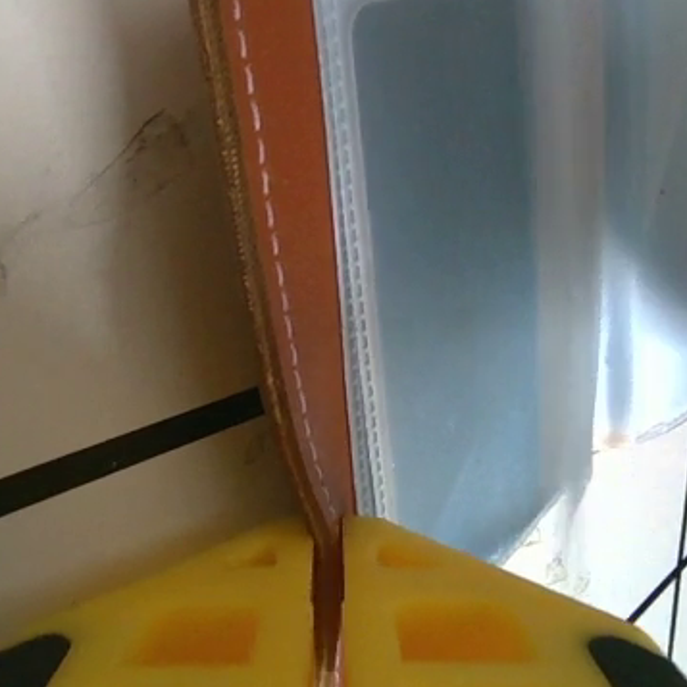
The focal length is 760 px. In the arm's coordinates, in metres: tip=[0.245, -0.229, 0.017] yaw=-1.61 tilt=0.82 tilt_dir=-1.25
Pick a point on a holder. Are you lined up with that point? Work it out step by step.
Holder: at (278, 195)
Where the gripper would land, going straight down: (280, 526)
Gap right in the picture ≈ -0.013 m
Gap up in the picture ≈ 0.046 m
Picture right, in the arm's axes = (cos(yaw), sin(yaw)) = (cos(-1.61), sin(-1.61)) = (-0.039, -0.999)
Picture up, in the arm's axes = (-sin(yaw), cos(yaw)) = (0.999, -0.039)
Move = gap right × picture right + gap up × picture up = -0.013 × (-0.039, -0.999) + 0.046 × (0.999, -0.039) = (0.046, 0.011) m
New position = tip + move = (0.245, -0.229) + (0.046, 0.011) = (0.291, -0.218) m
Distance to move = √(0.046² + 0.011²) = 0.047 m
Lined up (within 0.02 m)? 0.047 ≥ 0.02, so no
